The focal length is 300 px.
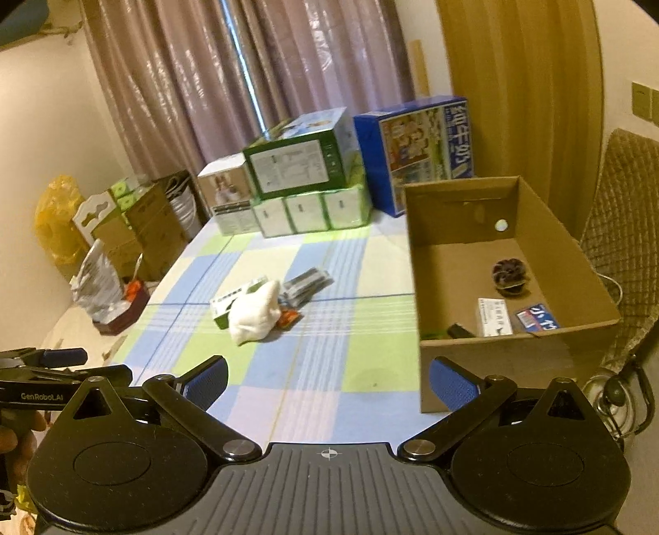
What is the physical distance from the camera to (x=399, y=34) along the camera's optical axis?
1078 millimetres

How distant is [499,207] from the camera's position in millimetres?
475

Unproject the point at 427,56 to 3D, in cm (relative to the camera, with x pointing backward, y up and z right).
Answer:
(-77.2, 75.0, 32.5)

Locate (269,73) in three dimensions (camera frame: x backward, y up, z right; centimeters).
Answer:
(-127.7, 107.3, -29.9)

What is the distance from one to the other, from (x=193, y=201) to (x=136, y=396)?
6.072 feet

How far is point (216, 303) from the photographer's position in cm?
53.3

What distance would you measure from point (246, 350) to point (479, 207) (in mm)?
460

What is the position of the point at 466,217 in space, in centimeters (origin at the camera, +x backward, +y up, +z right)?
(-49.8, 11.9, 24.3)

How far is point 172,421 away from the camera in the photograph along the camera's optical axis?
65mm

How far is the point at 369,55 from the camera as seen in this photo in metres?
1.206

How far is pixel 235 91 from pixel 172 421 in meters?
1.743

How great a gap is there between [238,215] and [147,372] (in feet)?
1.426

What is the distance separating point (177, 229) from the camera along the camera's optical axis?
5.045ft

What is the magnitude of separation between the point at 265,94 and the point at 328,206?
44.64 inches

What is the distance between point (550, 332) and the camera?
0.212m

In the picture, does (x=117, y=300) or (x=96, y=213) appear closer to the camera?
(x=117, y=300)

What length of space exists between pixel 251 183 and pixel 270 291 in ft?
1.087

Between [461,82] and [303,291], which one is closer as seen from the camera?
[303,291]

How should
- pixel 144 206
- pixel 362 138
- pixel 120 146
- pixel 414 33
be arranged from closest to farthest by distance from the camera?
pixel 362 138
pixel 414 33
pixel 144 206
pixel 120 146

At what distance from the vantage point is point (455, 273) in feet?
1.586

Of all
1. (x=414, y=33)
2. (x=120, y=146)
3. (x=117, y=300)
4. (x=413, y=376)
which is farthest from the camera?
(x=120, y=146)

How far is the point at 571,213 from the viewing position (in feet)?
2.503

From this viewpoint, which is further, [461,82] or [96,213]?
[96,213]
